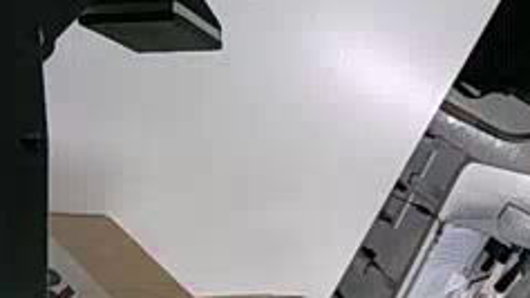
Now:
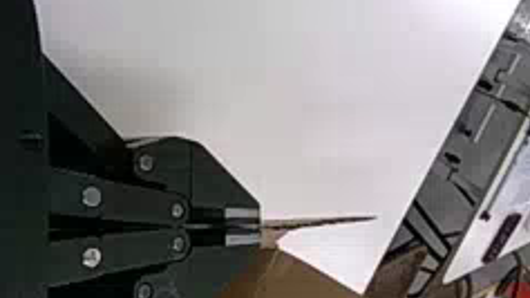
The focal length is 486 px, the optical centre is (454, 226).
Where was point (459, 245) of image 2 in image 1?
out of view
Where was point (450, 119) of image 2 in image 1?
[357, 240]
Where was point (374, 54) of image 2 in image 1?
[288, 197]
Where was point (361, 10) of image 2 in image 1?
[276, 166]
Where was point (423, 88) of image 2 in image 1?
[332, 218]
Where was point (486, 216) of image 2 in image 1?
out of view
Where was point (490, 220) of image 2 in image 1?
out of view
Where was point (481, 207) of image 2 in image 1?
out of view
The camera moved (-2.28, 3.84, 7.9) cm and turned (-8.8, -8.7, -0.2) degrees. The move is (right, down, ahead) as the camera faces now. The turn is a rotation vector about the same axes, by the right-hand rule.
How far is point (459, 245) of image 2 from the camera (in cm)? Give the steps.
Match in image 1: out of view, so can't triangulate
Depth by eye ≈ 111.5 cm
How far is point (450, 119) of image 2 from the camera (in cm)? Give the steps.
Match in image 1: (357, 240)
Lens distortion: small
With the camera's turn undone = (357, 240) rotated by (8.8, 8.7, 0.2) degrees = (432, 165)
Disparity in y = 165 − 119 = 46 px
Pixels from centre = 165 − 226 = -61 px
Depth = (focal length × move down − pixels from centre × move ahead) / disparity = (486 × 3.84 − (-61) × 7.9) / 46 = (1866.24 − (-481.9)) / 46 = 2348.14 / 46 = 51.0 cm
